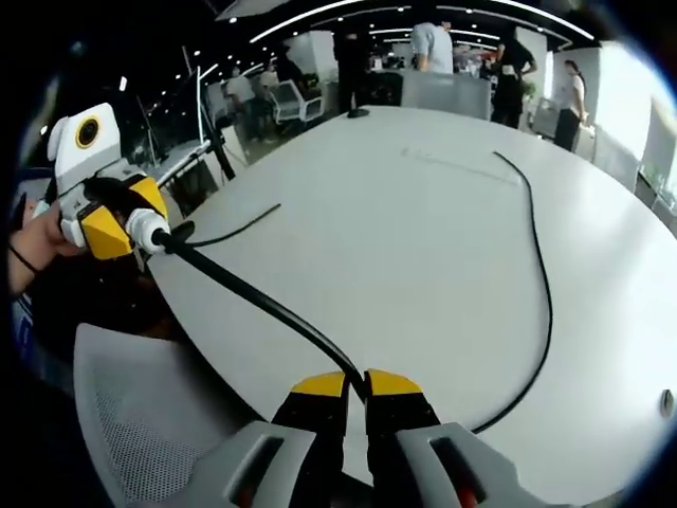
Q: Point to a short black lead, then give the depth in cm. Don't guess: give "unknown" if it isn't shown.
A: (237,232), 40cm
Q: Checking: how far is the point at (343,195) from my camera right now?
A: ~41cm.
Q: Measure the straight-line distance from the point at (237,313) to the point at (259,330).
A: ~5cm.
